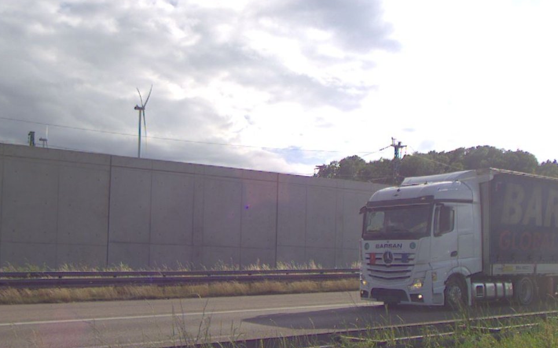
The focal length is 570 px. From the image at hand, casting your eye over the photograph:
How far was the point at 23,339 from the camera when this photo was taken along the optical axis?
866 centimetres

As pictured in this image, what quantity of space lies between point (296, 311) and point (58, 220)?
45.6ft

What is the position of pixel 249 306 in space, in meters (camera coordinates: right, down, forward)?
(-0.80, 3.39, 15.00)

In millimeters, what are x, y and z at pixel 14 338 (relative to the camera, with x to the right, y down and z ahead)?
(-4429, 2634, 8861)

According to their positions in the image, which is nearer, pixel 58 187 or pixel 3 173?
pixel 3 173

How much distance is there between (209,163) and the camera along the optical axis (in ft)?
95.7

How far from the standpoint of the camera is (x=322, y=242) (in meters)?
34.0

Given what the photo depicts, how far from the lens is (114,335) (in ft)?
30.8

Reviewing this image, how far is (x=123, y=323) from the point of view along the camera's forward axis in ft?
36.4

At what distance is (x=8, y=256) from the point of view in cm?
2209

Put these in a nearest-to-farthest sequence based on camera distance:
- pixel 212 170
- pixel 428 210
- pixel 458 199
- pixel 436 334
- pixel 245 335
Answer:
pixel 436 334, pixel 245 335, pixel 458 199, pixel 428 210, pixel 212 170

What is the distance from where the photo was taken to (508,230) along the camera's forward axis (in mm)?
19004

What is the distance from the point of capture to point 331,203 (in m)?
34.8

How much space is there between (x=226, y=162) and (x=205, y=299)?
43.4 feet

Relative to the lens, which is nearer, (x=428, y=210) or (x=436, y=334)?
(x=436, y=334)

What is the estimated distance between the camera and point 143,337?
940 cm

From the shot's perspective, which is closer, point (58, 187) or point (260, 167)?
point (58, 187)

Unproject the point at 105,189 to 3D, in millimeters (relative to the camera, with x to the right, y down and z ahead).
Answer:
(-7888, 623, 25256)

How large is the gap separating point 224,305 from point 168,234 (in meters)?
12.6

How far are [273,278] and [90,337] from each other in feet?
48.2

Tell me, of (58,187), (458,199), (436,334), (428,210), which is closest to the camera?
(436,334)

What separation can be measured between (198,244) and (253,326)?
1761 centimetres

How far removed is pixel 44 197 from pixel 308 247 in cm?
1562
